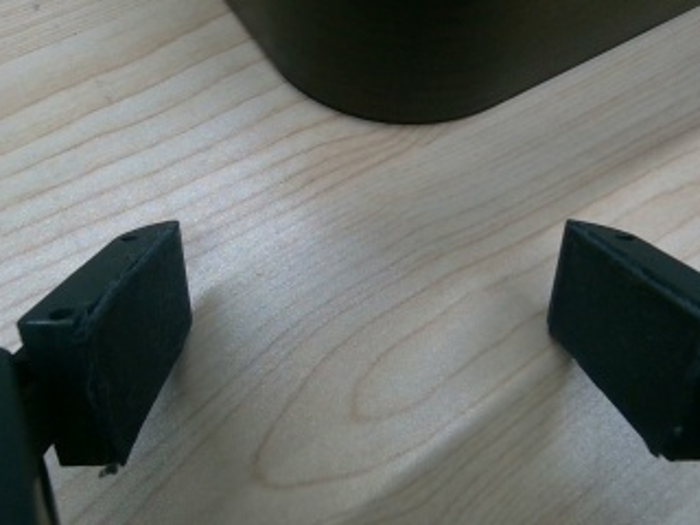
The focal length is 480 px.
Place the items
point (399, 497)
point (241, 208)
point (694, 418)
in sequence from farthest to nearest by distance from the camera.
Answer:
1. point (241, 208)
2. point (399, 497)
3. point (694, 418)

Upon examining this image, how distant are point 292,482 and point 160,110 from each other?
0.10 meters

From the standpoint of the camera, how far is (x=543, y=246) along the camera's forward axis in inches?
4.34

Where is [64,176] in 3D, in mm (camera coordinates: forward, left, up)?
(113, 70, 21)

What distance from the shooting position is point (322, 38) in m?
0.10

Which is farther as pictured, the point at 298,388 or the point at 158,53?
the point at 158,53

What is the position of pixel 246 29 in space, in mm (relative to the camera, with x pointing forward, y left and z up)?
(136, 30, 67)

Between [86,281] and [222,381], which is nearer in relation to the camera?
[86,281]

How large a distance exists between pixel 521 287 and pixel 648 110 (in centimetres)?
6.7

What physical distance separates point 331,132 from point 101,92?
0.06 metres

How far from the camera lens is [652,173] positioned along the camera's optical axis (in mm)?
120

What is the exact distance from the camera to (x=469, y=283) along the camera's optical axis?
105mm

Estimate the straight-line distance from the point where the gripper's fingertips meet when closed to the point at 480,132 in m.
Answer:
0.04

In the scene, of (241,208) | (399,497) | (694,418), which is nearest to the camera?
(694,418)

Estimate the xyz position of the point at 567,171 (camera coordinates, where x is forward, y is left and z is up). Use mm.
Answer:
(119, -54, 23)

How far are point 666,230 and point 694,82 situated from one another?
0.169 feet

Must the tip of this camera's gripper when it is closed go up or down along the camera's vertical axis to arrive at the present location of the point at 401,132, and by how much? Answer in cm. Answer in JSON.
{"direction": "up", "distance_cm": 3.5}

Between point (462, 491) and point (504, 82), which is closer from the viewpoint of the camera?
point (462, 491)

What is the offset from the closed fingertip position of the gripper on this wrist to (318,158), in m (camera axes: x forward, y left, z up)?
(0.006, 0.015, 0.028)

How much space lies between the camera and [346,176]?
0.380ft

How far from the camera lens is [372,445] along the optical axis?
0.297ft

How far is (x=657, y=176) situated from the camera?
12.0 cm

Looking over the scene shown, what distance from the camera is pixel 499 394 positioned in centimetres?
9.5

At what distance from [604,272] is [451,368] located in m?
0.04

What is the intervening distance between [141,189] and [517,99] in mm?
100

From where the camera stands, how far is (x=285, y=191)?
11.3 centimetres

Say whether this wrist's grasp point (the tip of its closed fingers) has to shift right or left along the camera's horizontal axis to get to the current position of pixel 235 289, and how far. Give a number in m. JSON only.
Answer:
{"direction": "left", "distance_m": 0.032}
